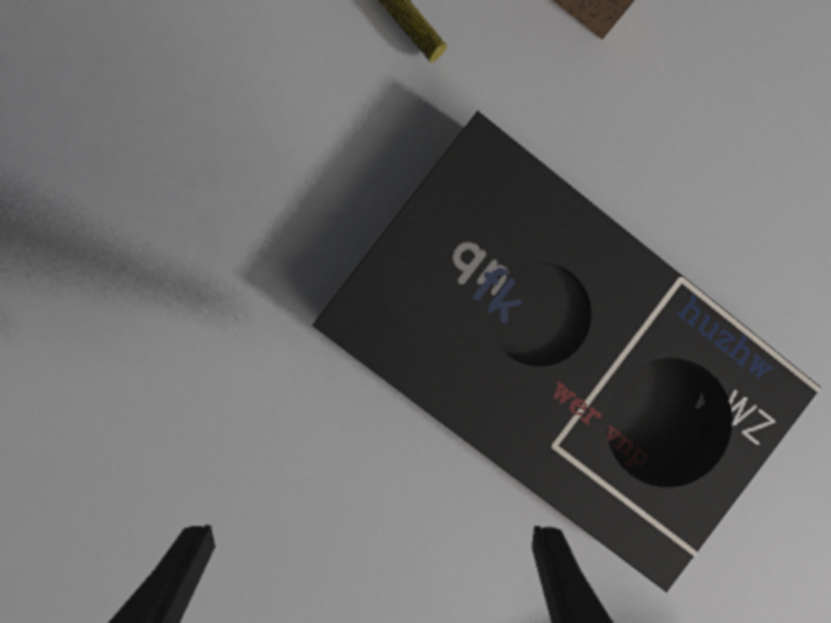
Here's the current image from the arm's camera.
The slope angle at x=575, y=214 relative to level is 0°.
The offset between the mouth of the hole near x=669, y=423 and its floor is 1.3 centimetres.
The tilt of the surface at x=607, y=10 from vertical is 0°.
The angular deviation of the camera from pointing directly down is 3°.
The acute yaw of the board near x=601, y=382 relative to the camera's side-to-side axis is 38°.
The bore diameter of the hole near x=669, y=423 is 4.2 centimetres.
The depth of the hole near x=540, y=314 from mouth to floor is 0.4 centimetres.
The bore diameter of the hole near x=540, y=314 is 3.3 centimetres.
